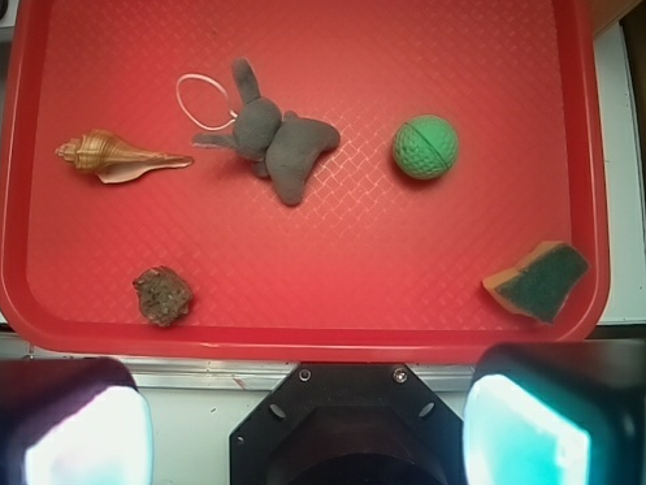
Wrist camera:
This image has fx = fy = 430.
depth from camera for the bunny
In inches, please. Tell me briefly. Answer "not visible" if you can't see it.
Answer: The bunny has a depth from the camera of 11.5in.
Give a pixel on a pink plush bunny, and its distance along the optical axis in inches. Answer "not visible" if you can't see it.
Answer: not visible
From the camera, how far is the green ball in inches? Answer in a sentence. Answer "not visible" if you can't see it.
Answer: Relative to the camera, the green ball sits at a depth of 11.5in.
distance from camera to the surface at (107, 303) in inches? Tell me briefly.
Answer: The depth at the surface at (107, 303) is 11.7in.
